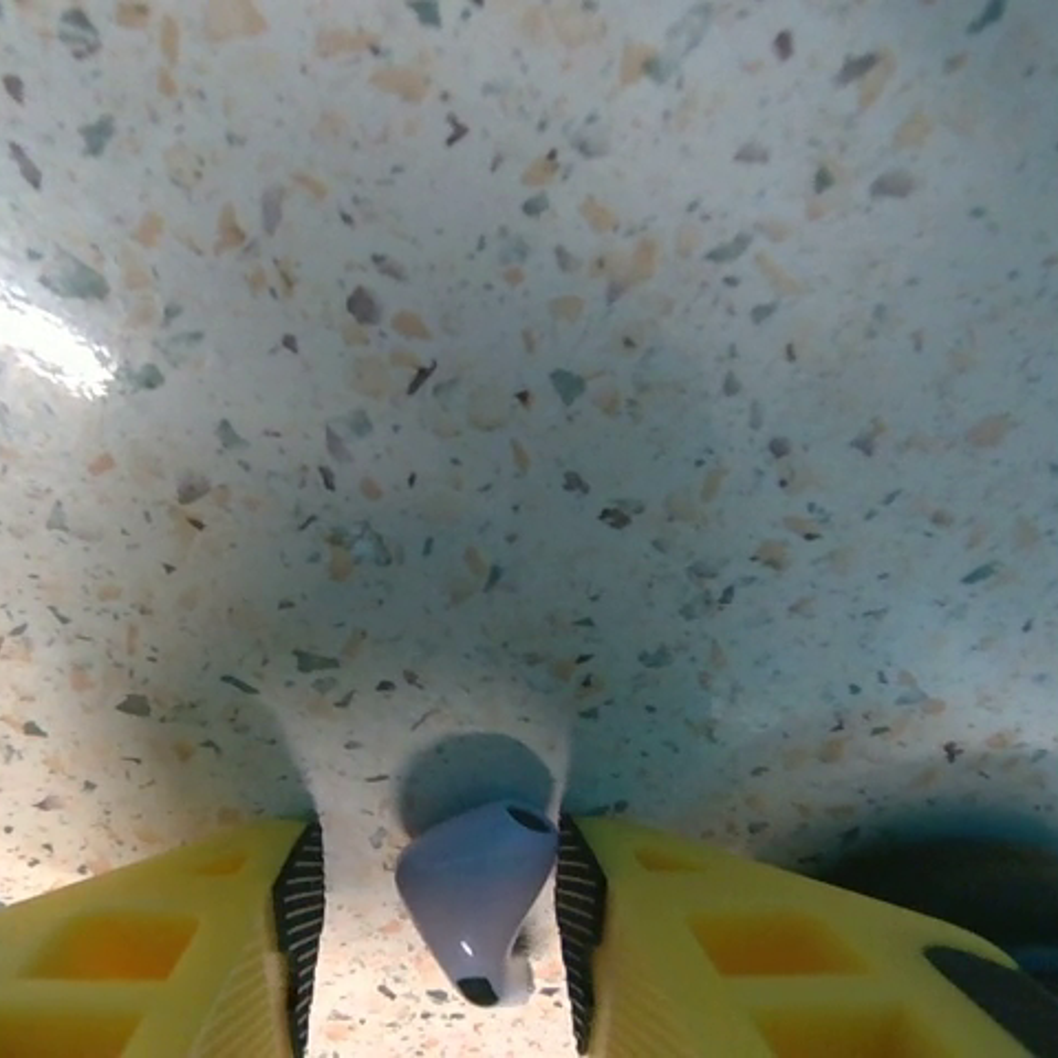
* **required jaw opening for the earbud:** 1.4 cm
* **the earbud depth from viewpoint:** 8.5 cm
